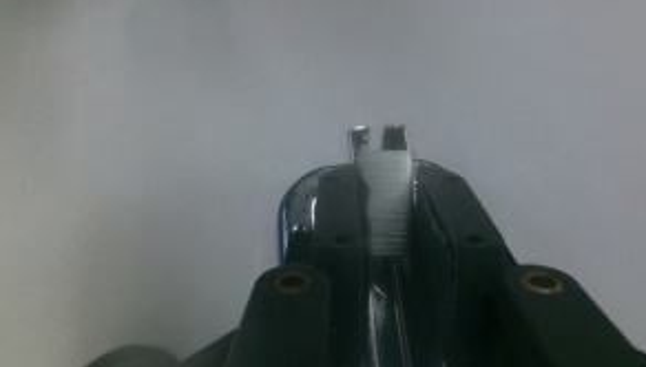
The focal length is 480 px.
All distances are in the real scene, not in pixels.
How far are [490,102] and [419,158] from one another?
37 mm

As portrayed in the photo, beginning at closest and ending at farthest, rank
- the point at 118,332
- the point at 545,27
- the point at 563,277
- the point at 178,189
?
the point at 563,277 < the point at 118,332 < the point at 178,189 < the point at 545,27

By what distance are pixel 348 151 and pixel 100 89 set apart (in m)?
0.097

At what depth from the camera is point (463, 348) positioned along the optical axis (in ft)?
0.251

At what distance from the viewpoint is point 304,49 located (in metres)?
0.190

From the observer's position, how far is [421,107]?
0.174 metres

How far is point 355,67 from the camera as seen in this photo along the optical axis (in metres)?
0.184

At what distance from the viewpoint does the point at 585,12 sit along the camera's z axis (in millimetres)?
194

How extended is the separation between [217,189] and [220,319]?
43 millimetres

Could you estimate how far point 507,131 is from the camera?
0.167m

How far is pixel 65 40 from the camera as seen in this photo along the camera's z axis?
197 mm

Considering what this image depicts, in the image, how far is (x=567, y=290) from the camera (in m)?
0.066

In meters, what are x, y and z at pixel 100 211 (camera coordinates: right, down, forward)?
(-0.072, 0.009, 0.160)

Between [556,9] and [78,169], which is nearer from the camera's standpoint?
[78,169]

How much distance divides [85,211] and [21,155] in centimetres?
3.5

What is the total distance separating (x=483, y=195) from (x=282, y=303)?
0.352ft

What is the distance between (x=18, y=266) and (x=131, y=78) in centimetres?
7.7

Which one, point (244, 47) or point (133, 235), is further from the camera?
point (244, 47)

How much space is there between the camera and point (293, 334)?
0.061 m

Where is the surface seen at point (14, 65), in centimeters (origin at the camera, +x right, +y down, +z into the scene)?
(-12.0, -4.6, 19.1)

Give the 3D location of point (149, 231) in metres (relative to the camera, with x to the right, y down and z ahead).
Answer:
(-0.055, 0.015, 0.155)

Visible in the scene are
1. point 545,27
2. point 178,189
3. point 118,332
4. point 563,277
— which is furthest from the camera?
point 545,27
